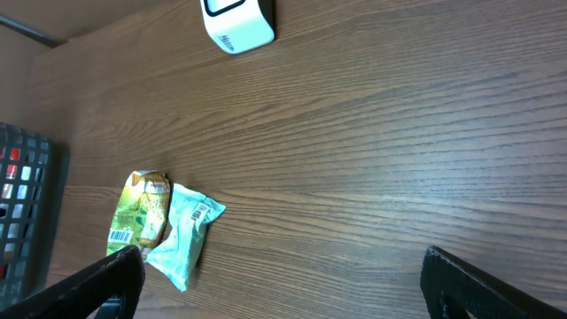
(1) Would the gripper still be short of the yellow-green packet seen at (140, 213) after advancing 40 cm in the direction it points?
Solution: no
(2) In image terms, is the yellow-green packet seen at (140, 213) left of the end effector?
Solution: yes
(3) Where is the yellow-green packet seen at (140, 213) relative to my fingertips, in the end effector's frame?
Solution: 20.8 cm to the left; 17.7 cm down; 27.4 cm forward
